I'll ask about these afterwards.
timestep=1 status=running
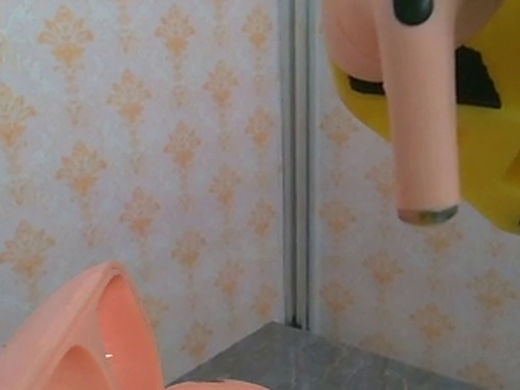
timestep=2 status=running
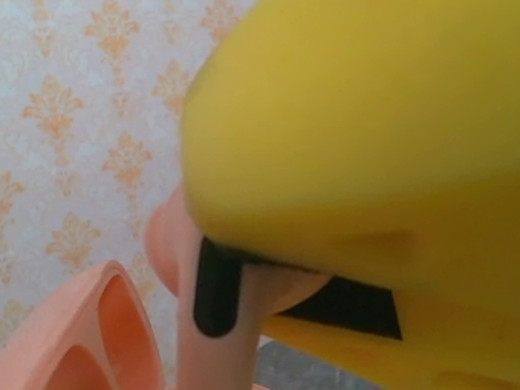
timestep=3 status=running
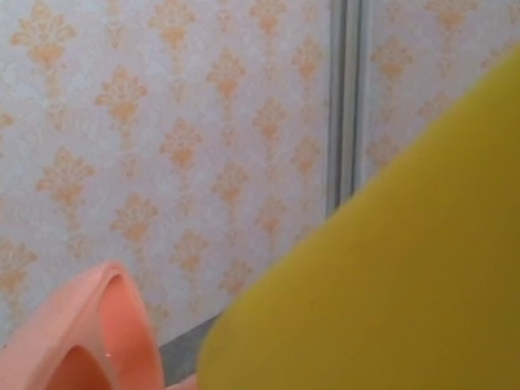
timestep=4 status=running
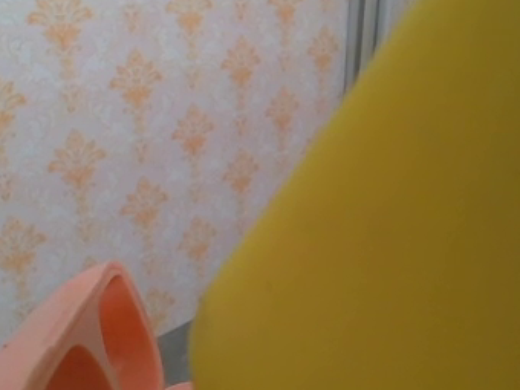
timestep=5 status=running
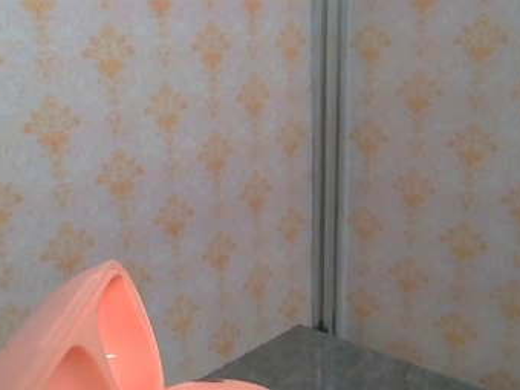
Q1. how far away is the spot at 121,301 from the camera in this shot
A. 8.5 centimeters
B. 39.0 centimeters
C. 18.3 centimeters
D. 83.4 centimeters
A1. A

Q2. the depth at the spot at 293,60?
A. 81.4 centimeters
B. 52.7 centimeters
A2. A

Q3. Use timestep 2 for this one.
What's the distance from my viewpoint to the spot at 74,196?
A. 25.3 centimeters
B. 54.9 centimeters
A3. B

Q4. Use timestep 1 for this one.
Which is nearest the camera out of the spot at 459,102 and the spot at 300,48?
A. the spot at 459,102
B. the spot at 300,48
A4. A

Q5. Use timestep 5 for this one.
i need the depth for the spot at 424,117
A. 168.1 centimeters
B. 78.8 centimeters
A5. B

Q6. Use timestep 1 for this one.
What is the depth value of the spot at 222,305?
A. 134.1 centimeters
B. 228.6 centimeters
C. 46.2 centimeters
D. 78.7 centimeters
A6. D

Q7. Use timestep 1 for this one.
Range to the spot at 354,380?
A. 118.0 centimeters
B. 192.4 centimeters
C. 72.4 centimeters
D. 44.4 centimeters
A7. C

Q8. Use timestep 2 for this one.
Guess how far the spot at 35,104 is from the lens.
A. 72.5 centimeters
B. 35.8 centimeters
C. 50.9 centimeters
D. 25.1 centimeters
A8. C

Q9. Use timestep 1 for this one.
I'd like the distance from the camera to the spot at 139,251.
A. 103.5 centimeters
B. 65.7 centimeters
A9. B

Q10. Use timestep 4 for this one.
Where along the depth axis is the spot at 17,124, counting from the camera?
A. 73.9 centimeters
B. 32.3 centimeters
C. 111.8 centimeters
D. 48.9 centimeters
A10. D

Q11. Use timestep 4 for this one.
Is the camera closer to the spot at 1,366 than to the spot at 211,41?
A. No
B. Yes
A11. B

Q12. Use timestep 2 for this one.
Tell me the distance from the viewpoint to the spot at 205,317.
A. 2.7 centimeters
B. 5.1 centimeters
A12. B

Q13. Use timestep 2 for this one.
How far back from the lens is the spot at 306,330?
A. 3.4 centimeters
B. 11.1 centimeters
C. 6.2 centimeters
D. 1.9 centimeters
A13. C

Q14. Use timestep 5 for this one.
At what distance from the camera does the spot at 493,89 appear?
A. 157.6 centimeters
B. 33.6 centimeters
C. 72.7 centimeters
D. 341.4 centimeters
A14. C

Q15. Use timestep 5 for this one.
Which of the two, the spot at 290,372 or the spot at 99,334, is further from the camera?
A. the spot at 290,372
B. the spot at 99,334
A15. A

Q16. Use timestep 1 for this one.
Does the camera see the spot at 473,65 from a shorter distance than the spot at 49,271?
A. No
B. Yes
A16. B

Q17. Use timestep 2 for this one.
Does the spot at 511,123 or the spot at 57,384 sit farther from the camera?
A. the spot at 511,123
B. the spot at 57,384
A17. B

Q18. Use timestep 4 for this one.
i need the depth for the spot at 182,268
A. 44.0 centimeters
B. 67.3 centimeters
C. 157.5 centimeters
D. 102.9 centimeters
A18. B

